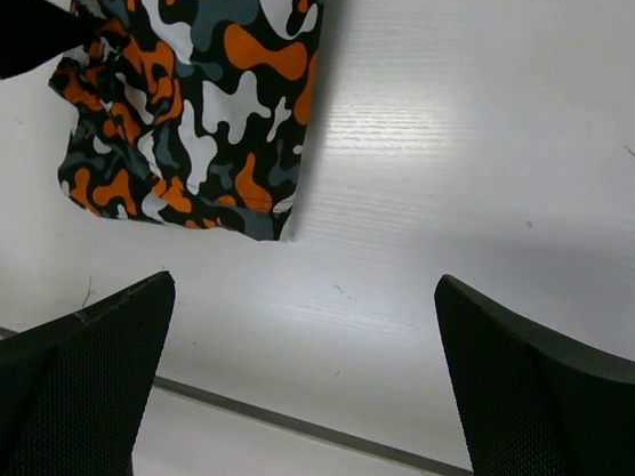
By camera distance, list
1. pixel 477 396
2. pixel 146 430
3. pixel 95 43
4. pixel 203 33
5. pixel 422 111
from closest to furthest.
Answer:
pixel 477 396 < pixel 203 33 < pixel 422 111 < pixel 95 43 < pixel 146 430

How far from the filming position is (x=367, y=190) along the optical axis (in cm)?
33.7

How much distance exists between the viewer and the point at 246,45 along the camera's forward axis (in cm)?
27.3

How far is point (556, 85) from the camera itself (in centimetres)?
27.8

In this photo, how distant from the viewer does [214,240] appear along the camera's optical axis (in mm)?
399

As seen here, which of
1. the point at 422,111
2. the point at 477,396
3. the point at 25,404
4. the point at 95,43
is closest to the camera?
the point at 25,404

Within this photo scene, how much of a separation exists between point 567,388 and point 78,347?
9.2 centimetres

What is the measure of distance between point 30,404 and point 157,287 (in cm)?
6.0

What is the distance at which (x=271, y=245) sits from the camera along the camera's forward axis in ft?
1.239

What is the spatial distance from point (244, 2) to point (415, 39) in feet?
0.387

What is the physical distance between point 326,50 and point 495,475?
302 mm

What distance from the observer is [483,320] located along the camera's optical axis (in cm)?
10.5

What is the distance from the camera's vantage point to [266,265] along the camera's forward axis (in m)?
0.383

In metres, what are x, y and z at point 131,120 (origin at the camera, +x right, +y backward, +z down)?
(-0.140, -0.336, -0.089)

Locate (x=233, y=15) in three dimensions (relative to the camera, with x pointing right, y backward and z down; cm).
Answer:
(-5.1, -26.6, -13.4)

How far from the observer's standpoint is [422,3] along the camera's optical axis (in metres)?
0.299

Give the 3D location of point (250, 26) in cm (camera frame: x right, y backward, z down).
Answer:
(-4.1, -27.0, -12.9)

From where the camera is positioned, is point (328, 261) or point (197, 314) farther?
point (197, 314)

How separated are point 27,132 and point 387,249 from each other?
15.71 inches

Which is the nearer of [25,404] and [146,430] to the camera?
[25,404]

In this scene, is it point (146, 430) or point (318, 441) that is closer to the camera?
point (318, 441)

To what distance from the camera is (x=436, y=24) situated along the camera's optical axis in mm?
298

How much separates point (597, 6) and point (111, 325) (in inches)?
12.28
